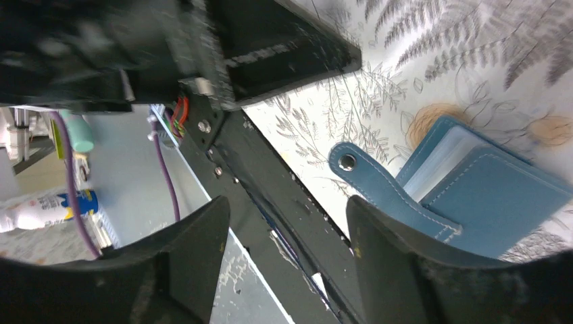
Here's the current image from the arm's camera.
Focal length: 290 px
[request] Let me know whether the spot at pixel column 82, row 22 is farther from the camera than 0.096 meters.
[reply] yes
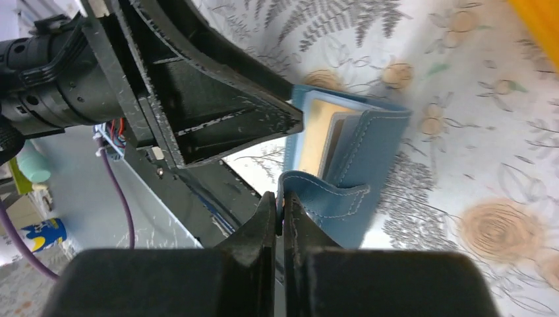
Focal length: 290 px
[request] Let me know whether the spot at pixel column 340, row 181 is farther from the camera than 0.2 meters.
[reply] no
